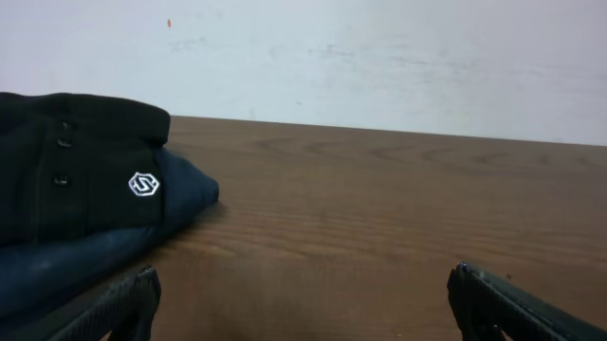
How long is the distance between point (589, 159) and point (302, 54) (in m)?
0.601

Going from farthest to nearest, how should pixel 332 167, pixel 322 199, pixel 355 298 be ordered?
pixel 332 167, pixel 322 199, pixel 355 298

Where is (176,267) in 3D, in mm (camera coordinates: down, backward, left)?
(94, -298, 125)

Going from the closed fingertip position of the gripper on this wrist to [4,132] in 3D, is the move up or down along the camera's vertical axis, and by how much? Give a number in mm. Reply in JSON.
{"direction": "up", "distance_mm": 66}

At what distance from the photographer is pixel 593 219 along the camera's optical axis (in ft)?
1.413

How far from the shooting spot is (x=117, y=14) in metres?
0.509

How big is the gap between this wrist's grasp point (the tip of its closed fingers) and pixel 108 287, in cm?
5.2

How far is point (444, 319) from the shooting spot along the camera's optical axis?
0.276 metres

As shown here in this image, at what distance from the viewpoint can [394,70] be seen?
0.572m

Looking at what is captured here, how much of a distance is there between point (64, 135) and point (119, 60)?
1.168ft

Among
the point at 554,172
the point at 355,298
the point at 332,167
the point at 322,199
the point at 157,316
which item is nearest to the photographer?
the point at 157,316

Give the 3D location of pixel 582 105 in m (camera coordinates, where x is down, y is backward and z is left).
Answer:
(-0.134, -0.623, -0.566)

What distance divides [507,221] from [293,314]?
1.054 feet

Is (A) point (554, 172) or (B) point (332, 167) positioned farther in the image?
(A) point (554, 172)

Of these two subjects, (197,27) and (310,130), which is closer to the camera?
(197,27)

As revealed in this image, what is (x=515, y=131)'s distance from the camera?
64.8 cm

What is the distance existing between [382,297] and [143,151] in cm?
26.6

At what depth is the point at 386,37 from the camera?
540 millimetres

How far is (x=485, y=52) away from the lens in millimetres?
560

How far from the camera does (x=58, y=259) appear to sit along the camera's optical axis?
0.221m

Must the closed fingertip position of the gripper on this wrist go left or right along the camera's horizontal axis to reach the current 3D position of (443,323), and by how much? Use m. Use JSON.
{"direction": "right", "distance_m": 0.124}

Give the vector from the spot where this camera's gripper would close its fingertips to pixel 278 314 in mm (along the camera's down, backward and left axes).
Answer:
(91, -171, 23)

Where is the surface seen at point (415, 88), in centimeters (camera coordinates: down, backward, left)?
(-15.9, -59.1, -21.2)

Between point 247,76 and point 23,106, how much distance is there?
13.44 inches

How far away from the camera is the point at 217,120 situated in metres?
0.597

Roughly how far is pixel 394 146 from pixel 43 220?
506 millimetres

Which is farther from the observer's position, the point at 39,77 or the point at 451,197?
the point at 39,77
